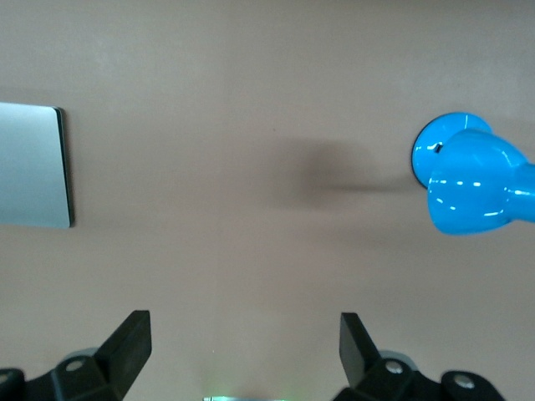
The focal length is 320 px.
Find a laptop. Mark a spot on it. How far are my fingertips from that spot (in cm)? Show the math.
Where the fingertips would meet: at (248, 319), depth ≈ 16.4 cm
Laptop: at (33, 165), depth ≈ 54.7 cm
Ahead = object depth − fingertip depth = 54.7 − 16.4 = 38.3 cm
Right of the fingertips ≈ -39.1 cm
Down from the fingertips ≈ -12.1 cm
Total distance = √(ahead² + right² + down²) = √(38.3² + (-39.1)² + (-12.1)²) = 56.1 cm
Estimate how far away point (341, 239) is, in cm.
60.1
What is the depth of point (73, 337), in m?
0.652
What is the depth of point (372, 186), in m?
0.575
